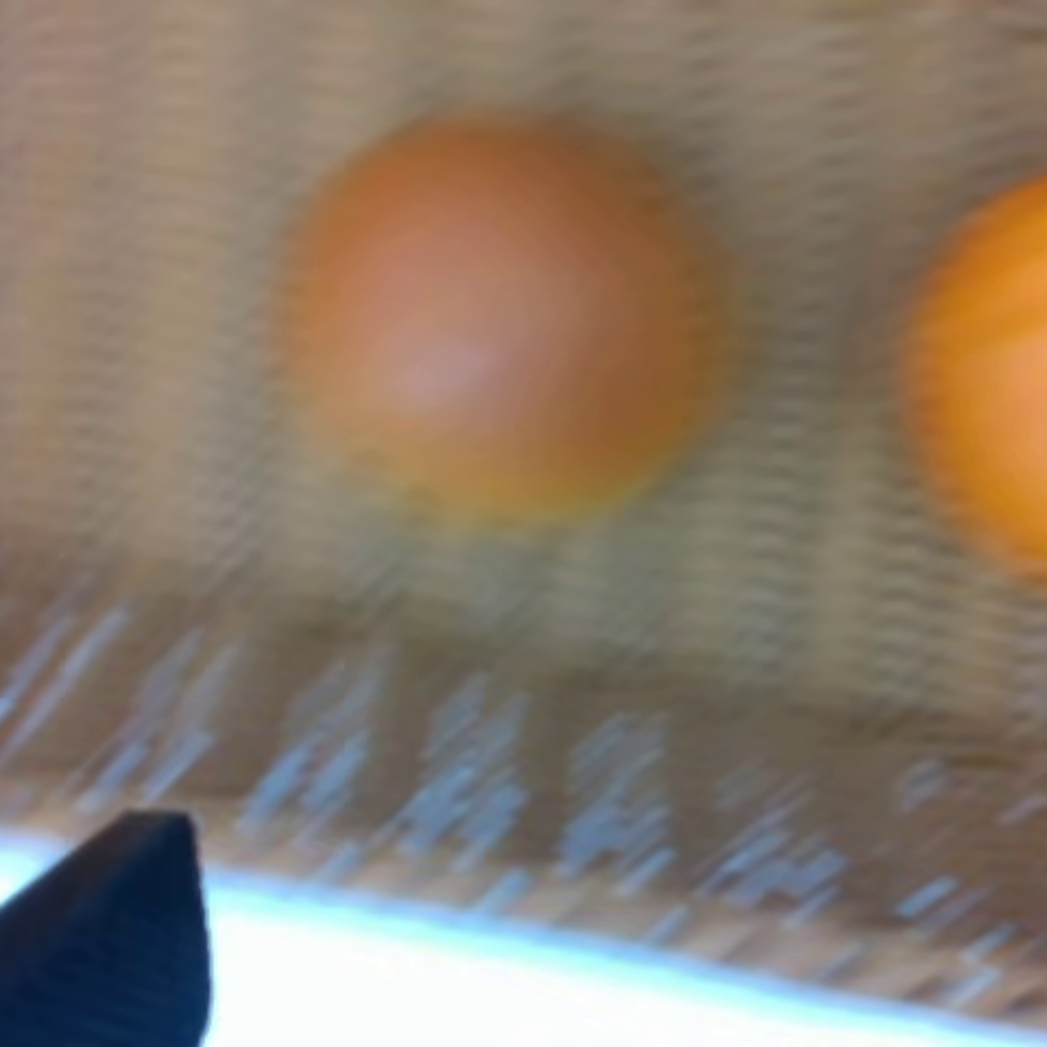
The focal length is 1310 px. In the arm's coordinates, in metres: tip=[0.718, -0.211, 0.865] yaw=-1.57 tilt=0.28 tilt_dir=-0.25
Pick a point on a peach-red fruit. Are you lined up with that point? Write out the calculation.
Peach-red fruit: at (496, 317)
Going straight down, the gripper lands at: (596, 607)
Error right in the image: about -0.017 m
Error up in the image: about 0.054 m
Image right, in the arm's axes = (cos(yaw), sin(yaw)) = (cos(-1.57), sin(-1.57)) = (0.001, -1.000)
Image up, in the arm's axes = (-sin(yaw), cos(yaw)) = (1.000, 0.001)
Move = error right * image right + error up * image up = -0.017 * (0.001, -1.000) + 0.054 * (1.000, 0.001) = (0.054, 0.017) m
Target = tip + move = (0.718, -0.211) + (0.054, 0.017) = (0.772, -0.194) m
Distance to move = sqrt(0.054^2 + 0.017^2) = 0.057 m
Lined up (within 0.02 m)? 0.057 >= 0.02, so no
